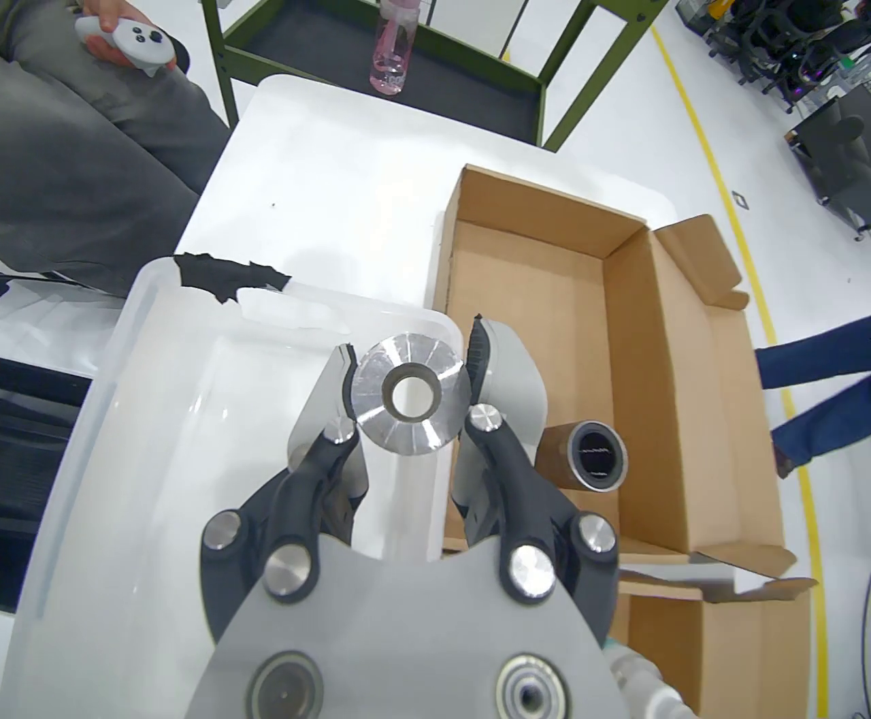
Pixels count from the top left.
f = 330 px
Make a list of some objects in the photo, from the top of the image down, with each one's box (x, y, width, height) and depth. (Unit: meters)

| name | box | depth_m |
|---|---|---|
| pink plastic bottle | [370, 0, 51, 95] | 0.578 |
| green metal cart | [202, 0, 464, 152] | 0.709 |
| brown cardboard box | [435, 166, 374, 553] | 0.338 |
| translucent plastic bin | [0, 259, 463, 460] | 0.258 |
| metal cylinder | [536, 421, 92, 71] | 0.255 |

